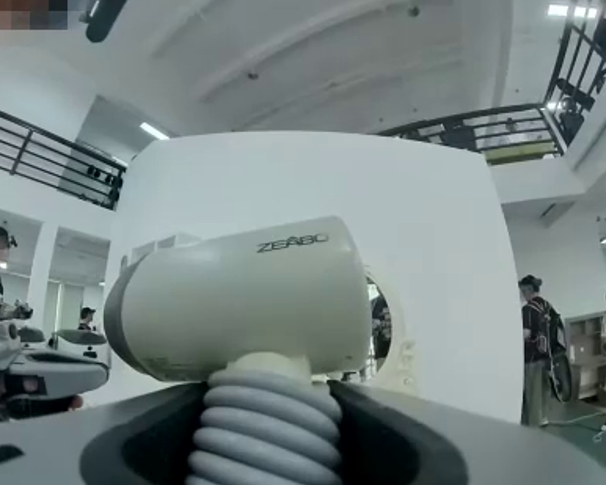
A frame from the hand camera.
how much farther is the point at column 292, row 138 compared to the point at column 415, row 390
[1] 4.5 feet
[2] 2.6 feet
2
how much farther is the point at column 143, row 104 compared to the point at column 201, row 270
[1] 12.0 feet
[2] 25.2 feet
1
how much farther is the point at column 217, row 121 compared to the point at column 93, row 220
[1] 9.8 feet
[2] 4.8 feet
1
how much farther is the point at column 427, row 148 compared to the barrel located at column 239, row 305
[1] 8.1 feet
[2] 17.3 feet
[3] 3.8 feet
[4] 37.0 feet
3
